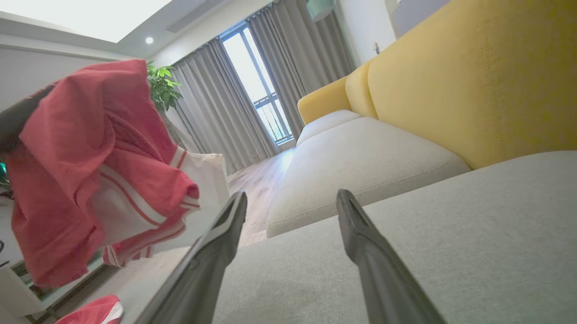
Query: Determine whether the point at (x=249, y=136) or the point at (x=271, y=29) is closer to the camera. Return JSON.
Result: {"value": "point at (x=271, y=29)"}
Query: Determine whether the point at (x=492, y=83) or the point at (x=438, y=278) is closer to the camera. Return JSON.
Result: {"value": "point at (x=438, y=278)"}
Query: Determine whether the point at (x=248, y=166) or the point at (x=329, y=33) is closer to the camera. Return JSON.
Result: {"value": "point at (x=329, y=33)"}
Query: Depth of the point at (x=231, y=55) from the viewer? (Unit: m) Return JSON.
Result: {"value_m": 3.6}
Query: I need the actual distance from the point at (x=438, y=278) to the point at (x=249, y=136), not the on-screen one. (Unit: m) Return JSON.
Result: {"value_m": 3.8}
